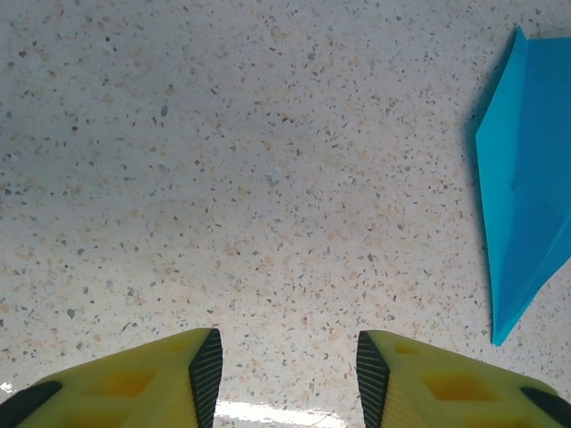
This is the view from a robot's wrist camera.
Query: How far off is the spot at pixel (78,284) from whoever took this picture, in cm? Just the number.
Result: 16.6
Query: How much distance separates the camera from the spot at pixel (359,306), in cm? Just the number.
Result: 20.7
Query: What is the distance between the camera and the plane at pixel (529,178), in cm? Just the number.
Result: 23.6
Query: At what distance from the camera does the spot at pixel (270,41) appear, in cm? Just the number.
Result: 19.2
